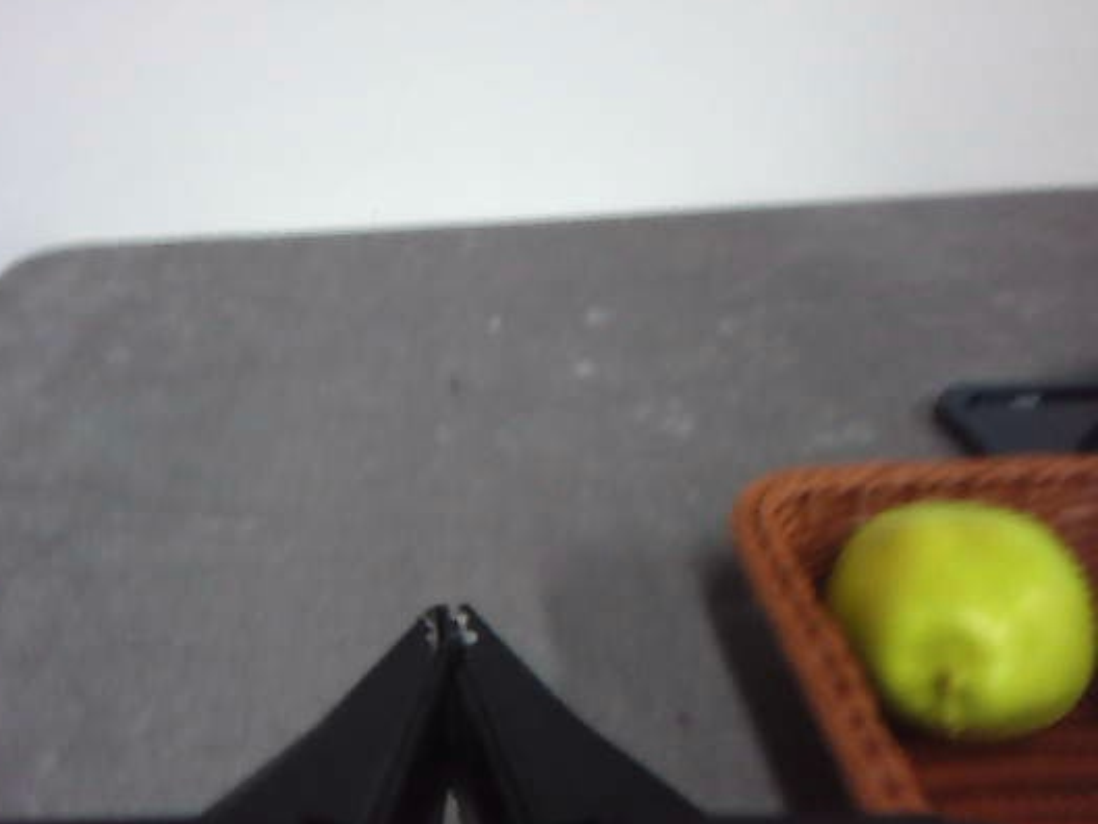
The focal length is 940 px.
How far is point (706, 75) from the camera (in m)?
0.72
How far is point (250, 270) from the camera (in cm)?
70.2
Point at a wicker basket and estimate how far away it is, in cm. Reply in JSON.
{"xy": [1030, 787], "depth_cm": 27.8}
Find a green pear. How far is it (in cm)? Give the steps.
Location: (962, 607)
Edge pixels: (961, 501), (961, 737)
Apparent size = 737 - 501 = 236 px
True size: about 7.0 cm
Depth = focal length * true size / apparent size = 940 * 7.0 / 236 = 27.9 cm
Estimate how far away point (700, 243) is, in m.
0.70
